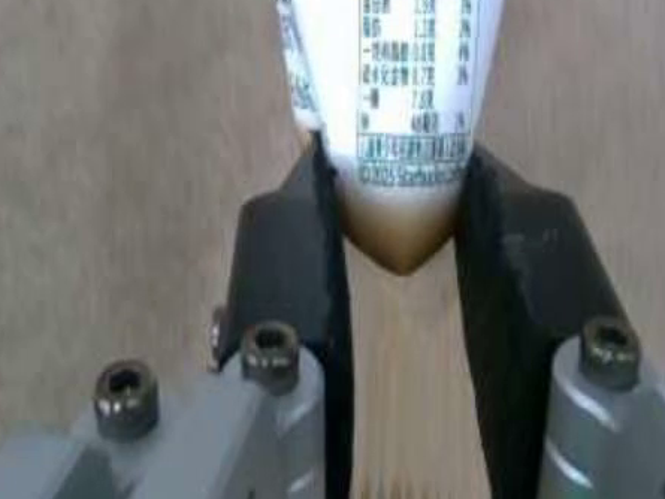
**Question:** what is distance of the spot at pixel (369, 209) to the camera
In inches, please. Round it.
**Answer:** About 4 inches.

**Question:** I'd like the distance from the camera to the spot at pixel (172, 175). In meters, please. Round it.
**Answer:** 0.41 meters, roughly.

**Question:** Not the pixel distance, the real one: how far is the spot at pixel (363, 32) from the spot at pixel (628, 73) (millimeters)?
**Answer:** Straight line: 336 millimeters.

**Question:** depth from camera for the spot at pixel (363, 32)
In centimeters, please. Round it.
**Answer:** 10 centimeters or so.

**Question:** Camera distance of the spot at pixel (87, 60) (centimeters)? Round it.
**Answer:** 43 centimeters.

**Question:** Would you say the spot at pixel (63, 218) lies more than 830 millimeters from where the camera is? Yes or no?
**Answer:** no

